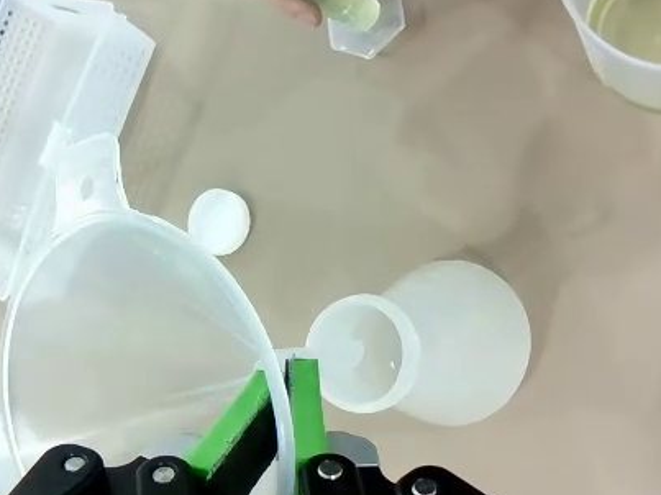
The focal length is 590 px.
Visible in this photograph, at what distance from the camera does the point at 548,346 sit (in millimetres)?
355

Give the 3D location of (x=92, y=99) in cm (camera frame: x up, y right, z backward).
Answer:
(13.2, -20.8, -48.4)

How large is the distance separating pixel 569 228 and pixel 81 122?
40.5 cm

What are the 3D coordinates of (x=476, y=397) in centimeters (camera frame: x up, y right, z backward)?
(-8.3, 8.3, -31.9)

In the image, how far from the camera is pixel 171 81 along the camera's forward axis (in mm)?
514

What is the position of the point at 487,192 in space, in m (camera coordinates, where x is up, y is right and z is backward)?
(0.036, 0.105, -0.383)

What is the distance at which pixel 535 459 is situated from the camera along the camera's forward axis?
0.35 m

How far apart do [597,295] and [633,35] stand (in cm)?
16.6

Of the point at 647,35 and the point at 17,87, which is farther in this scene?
the point at 17,87

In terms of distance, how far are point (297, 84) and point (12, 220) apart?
1.239 feet

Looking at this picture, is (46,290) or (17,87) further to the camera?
(17,87)

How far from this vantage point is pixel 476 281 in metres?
0.34

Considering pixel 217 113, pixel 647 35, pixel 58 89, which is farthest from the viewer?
pixel 58 89

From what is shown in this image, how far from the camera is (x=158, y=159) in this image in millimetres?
509

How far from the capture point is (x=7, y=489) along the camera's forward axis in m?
0.65

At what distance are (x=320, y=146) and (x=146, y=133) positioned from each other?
0.595 ft

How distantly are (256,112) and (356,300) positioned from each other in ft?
0.90

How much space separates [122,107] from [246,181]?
6.34 inches

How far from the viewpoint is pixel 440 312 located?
0.29 metres

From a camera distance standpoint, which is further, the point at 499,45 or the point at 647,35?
the point at 499,45

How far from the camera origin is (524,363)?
1.146 feet

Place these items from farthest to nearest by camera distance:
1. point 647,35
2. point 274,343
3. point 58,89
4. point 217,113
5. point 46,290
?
point 58,89 > point 217,113 > point 274,343 > point 647,35 > point 46,290

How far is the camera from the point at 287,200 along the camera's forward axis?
17.62 inches
